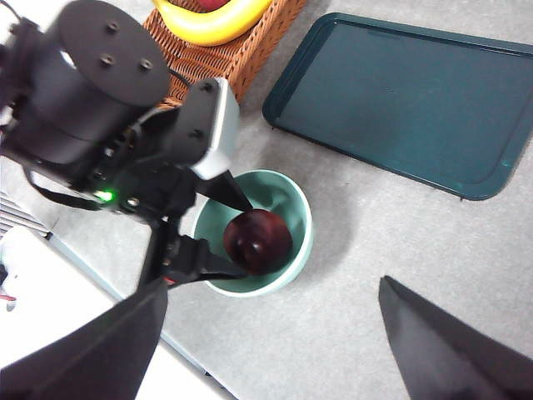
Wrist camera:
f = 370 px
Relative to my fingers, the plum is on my left.
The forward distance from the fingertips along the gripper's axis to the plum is 18.7 cm.
